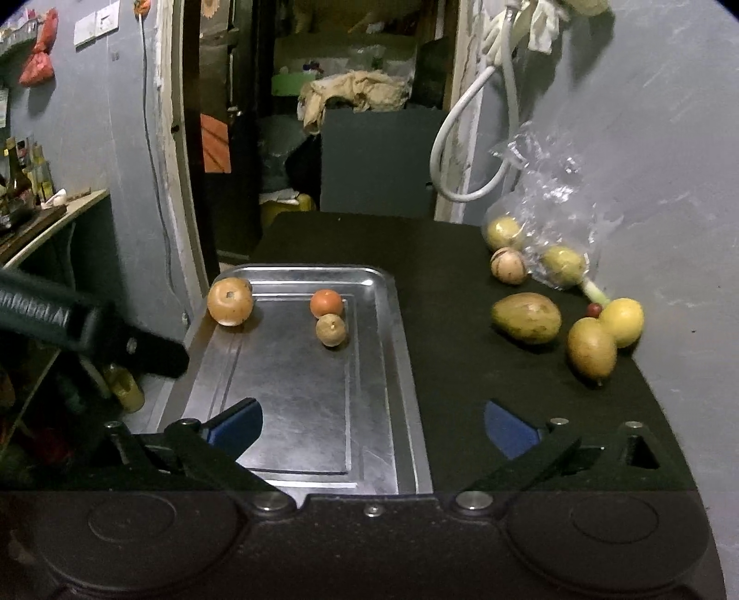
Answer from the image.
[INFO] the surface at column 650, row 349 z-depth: 30.6 cm
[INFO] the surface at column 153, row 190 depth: 75.2 cm
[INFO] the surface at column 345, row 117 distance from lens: 101.2 cm
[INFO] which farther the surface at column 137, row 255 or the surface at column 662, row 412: The surface at column 137, row 255
